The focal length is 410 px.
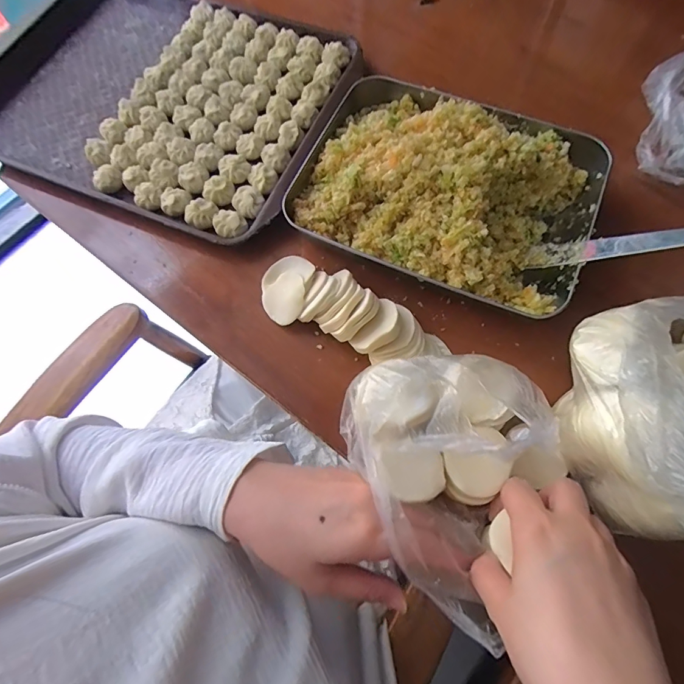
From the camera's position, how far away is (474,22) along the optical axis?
0.54 meters

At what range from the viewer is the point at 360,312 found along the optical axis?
32.4 cm

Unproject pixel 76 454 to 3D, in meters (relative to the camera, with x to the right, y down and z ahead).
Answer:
(-0.208, 0.088, 0.332)

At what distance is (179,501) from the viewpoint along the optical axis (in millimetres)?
289

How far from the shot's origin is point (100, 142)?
0.43 meters

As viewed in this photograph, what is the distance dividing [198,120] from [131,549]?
1.328ft

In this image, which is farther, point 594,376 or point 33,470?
point 33,470

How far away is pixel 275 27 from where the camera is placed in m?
0.48

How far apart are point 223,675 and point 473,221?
0.34 metres

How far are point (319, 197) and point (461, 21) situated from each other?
394 millimetres

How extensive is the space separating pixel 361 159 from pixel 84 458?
335mm

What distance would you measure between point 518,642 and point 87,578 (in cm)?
23.1

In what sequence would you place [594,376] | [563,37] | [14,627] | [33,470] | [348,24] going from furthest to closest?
[348,24]
[563,37]
[33,470]
[594,376]
[14,627]

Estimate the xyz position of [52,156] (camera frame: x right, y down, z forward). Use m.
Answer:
(-0.324, -0.208, 0.461)

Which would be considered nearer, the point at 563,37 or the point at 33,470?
the point at 33,470

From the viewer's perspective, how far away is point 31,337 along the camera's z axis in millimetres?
1632

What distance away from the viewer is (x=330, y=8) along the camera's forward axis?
0.80m

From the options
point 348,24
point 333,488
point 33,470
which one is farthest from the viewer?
point 348,24

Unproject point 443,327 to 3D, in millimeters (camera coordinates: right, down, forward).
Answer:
(91, -14, 359)

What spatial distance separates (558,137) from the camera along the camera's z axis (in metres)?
0.37

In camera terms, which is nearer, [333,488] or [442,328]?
[333,488]

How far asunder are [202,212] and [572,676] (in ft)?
1.36

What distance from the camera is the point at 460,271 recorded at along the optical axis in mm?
331
